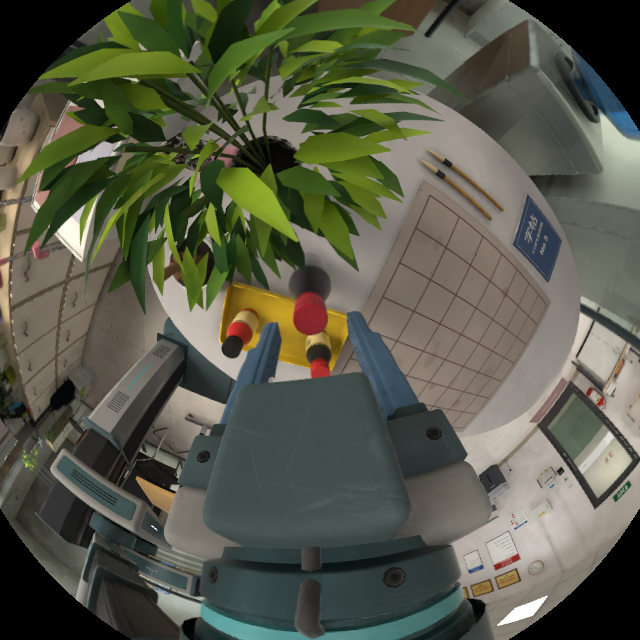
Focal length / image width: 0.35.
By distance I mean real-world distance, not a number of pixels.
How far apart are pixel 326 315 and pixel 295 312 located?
0.02 meters

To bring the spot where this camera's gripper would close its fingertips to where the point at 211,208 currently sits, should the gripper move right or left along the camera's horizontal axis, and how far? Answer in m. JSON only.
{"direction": "left", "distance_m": 0.055}

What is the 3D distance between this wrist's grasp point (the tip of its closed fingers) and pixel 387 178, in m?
0.11

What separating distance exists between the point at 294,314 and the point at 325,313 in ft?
0.08

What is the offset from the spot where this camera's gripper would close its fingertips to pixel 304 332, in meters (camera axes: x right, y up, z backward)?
(-0.007, -0.005, -0.010)

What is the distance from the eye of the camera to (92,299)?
103.7cm

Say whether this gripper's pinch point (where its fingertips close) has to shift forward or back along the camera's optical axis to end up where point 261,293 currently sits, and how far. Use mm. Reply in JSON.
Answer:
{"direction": "forward", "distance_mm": 213}

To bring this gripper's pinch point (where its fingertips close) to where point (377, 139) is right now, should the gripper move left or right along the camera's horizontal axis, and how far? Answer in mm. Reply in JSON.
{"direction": "right", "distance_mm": 31}

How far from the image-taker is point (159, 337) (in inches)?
38.60

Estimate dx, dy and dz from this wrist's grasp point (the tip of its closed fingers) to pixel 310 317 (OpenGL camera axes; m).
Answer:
(-0.002, 0.007, -0.005)

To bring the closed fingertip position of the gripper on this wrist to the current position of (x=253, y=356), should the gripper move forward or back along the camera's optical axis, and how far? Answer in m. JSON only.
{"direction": "back", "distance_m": 0.046}

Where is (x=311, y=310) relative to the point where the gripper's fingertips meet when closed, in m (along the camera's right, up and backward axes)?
(-0.002, 0.012, -0.003)

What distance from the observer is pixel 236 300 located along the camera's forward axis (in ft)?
1.33

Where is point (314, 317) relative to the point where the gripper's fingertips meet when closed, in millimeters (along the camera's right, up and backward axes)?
(1, 7, -6)

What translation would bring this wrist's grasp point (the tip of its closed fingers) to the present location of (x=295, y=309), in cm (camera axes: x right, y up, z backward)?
(-1.4, 1.4, -0.8)

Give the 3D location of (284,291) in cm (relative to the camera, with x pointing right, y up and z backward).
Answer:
(-6.6, 5.3, -40.7)

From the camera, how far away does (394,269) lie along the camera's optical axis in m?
0.40

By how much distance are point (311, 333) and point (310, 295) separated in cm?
3.3

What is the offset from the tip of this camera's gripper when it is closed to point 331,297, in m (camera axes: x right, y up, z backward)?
(0.027, 0.047, -0.248)

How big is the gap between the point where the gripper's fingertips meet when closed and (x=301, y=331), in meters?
0.01
